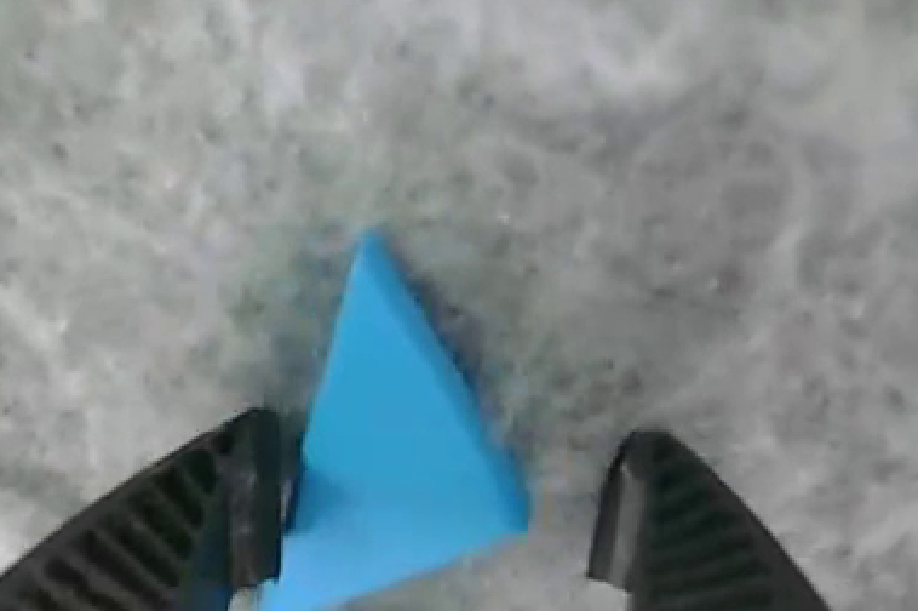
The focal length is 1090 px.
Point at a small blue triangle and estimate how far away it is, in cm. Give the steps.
Location: (396, 449)
Edge pixels: (307, 427), (527, 487)
Size in the image = √((527 - 307)² + (487 - 427)²) = 228 px
True size ≈ 2.5 cm
Depth = focal length · true size / size in the image = 1090 · 2.5 / 228 = 12.0 cm
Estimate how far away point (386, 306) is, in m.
0.107
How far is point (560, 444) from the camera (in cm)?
11.8
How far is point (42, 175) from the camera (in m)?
0.106
